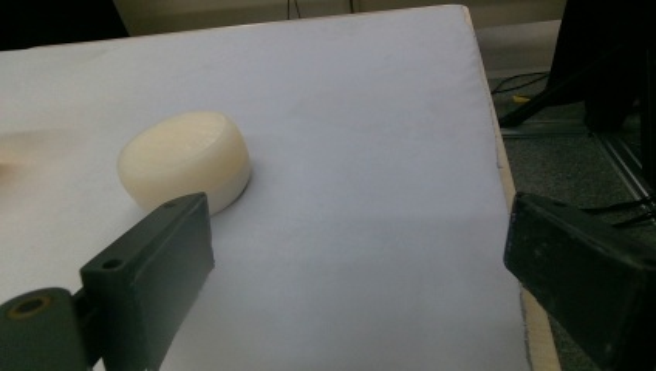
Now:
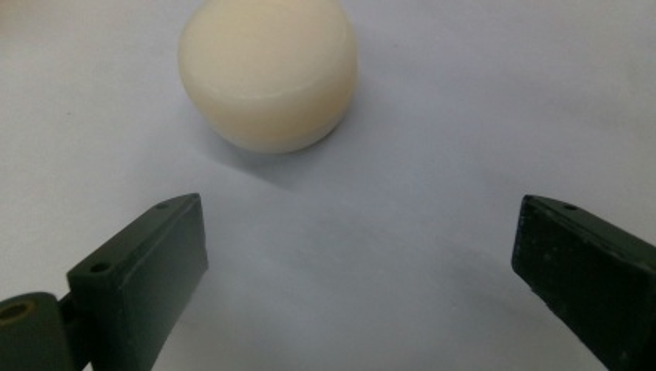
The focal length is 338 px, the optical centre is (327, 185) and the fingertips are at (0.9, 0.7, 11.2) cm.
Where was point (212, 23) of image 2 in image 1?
[140, 142]
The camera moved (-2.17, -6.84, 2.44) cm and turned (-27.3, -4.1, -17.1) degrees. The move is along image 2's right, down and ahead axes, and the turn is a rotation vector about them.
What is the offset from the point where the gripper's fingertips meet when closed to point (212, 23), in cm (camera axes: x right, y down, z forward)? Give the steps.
Same point in image 1: (140, 142)
Lens distortion: small
With the camera's turn undone = (140, 142) rotated by (27.3, 4.1, 17.1) degrees = (181, -107)
Parallax in y = -107 − 23 = -130 px
Pixels from centre = -107 − 185 = -292 px
Depth = (focal length × move down − pixels from centre × move ahead) / parallax = (338 × (-6.84) − (-292) × 2.44) / (-130) = (-2311.92 − (-712.48)) / (-130) = -1599.44 / (-130) = 12.3 cm
Right of the camera = (x − centre x) × depth / focal length = (212 − 327) × 12.3 / 338 = -4.2 cm
Down from the camera = (y − centre y) × depth / focal length = (23 − 185) × 12.3 / 338 = -5.9 cm
Offset = (right, down, depth) − fingertips = (-4.2, -5.9, 12.3) − (0.9, 0.7, 11.2) = (-5.1, -6.6, 1.1) cm
Between the fingers? no
